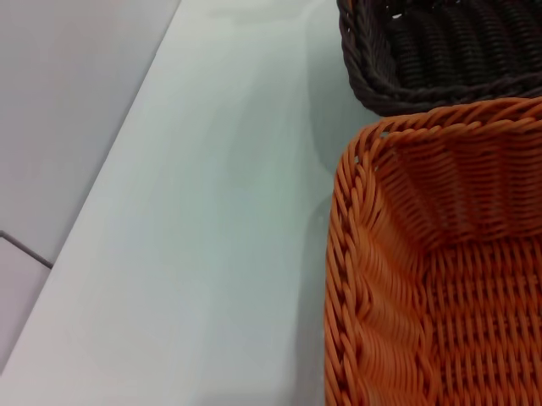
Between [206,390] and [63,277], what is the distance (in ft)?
0.542

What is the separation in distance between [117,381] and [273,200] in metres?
0.180

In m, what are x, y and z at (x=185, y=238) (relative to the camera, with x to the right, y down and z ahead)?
(-0.065, 0.027, 0.421)

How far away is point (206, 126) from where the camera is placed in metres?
0.481

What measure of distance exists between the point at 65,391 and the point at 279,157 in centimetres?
24.6

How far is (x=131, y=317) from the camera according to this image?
0.395 meters

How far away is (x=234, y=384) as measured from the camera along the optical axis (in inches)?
13.76

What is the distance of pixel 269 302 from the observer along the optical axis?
375 millimetres

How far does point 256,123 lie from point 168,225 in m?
0.125

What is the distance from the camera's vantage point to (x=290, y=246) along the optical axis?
396 millimetres

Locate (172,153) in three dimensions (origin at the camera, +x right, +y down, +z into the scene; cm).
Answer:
(-8.5, -4.8, 47.4)

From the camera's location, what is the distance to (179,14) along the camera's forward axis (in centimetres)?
58.2

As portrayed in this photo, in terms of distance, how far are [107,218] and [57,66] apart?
5.29 inches

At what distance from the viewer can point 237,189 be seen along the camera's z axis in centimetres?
43.5

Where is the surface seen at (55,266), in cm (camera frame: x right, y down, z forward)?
(-17.9, 5.3, 44.3)

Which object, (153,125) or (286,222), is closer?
(286,222)

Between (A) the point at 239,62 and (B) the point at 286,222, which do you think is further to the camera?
(A) the point at 239,62

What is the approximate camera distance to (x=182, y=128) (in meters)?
0.488

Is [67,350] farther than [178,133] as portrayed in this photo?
No

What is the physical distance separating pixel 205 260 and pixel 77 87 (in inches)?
7.86

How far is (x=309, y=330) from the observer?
357mm
